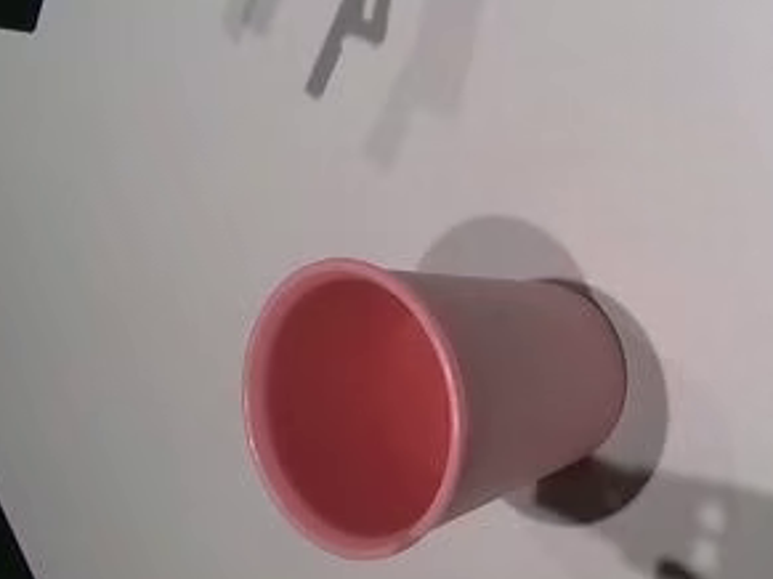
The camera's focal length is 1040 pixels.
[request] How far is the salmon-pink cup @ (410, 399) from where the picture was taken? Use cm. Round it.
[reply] I'd say 28 cm.
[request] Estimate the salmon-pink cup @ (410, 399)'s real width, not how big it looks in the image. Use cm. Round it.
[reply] 6 cm wide.
